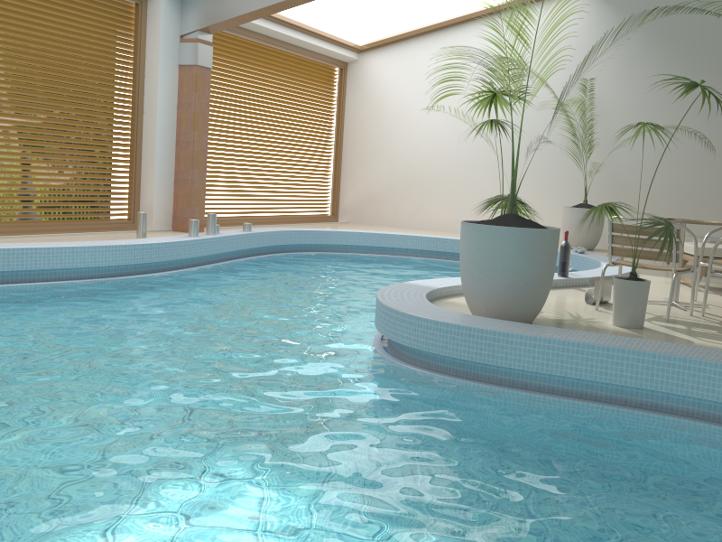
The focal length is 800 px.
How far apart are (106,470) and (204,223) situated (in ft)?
29.4

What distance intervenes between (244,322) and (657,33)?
9.42m

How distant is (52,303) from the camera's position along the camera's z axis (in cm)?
641

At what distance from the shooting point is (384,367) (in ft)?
16.2

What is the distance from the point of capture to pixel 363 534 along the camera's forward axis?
2624 mm

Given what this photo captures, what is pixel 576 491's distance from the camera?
10.1ft

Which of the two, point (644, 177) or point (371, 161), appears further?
point (371, 161)

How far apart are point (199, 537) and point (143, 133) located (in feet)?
28.4

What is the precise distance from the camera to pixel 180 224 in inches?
425

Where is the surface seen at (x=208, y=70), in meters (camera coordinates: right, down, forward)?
(-2.03, -2.67, 10.68)

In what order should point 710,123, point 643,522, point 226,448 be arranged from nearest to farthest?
point 643,522 < point 226,448 < point 710,123

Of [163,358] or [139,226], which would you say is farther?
[139,226]

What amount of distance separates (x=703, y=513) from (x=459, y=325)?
1957 millimetres

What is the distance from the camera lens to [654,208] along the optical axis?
41.5ft

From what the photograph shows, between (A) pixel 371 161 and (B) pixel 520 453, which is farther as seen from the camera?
(A) pixel 371 161

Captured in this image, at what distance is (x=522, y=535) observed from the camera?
2673 millimetres

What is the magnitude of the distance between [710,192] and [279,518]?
11327mm

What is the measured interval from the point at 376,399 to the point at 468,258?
1366mm

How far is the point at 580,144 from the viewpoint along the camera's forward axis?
12.3m

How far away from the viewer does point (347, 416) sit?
388cm

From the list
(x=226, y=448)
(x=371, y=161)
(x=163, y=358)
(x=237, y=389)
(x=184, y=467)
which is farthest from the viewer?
(x=371, y=161)

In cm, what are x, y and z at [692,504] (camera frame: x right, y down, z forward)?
(126, 89, 301)

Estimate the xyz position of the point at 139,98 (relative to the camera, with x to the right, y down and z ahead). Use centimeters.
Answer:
(-283, -222, 1036)
